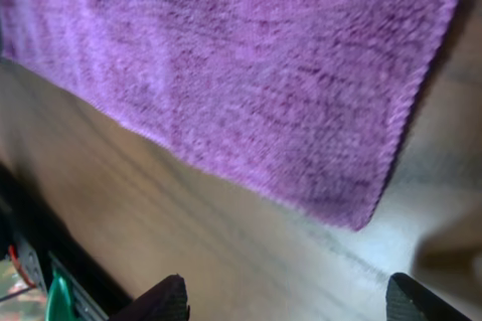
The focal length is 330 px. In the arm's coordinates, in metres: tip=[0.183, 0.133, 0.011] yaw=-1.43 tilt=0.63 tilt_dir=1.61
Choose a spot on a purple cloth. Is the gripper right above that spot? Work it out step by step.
Purple cloth: at (267, 85)
Where the gripper would land: (330, 254)
Error right in the image ≈ -0.026 m
Error up in the image ≈ 0.057 m
Image right, in the arm's axes = (cos(yaw), sin(yaw)) = (cos(-1.43), sin(-1.43)) = (0.140, -0.990)
Image up, in the arm's axes = (-sin(yaw), cos(yaw)) = (0.990, 0.140)
Move = error right · image right + error up · image up = -0.026 · (0.140, -0.990) + 0.057 · (0.990, 0.140) = (0.053, 0.034) m
New position = tip + move = (0.183, 0.133) + (0.053, 0.034) = (0.236, 0.167) m
Length of the move = √(0.053² + 0.034²) = 0.063 m
Lined up (within 0.02 m)? 0.063 ≥ 0.02, so no
